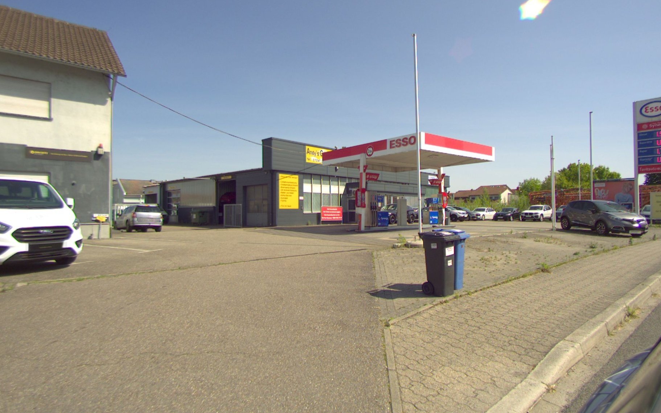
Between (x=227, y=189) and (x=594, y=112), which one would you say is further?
(x=227, y=189)

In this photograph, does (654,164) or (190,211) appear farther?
(190,211)

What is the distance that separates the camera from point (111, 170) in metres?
14.7

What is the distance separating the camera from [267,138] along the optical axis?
25485 mm

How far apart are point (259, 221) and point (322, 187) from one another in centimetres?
570

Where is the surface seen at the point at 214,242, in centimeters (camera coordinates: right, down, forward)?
(-436, 128, 1344)

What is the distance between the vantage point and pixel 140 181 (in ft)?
258

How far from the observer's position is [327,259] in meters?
8.95

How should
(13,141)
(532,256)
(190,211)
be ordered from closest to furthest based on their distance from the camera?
1. (532,256)
2. (13,141)
3. (190,211)

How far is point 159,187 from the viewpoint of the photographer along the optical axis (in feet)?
128

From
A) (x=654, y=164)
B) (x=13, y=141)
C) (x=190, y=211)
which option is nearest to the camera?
(x=13, y=141)

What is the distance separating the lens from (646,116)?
2078cm

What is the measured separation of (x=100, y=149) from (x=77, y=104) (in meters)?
1.81

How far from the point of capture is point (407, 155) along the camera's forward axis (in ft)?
68.3

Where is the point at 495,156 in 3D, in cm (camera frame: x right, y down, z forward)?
(990, -292, 2178)

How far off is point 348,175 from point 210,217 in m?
12.7

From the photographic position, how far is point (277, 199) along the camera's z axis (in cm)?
2561

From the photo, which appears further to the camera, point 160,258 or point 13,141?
point 13,141

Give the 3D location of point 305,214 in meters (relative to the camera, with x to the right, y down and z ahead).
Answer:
(-1.92, 0.59, 27.52)

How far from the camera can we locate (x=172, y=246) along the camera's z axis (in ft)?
38.8

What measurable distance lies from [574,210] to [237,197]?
74.0 ft

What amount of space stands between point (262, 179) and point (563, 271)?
21947mm

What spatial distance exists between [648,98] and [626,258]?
17420 mm
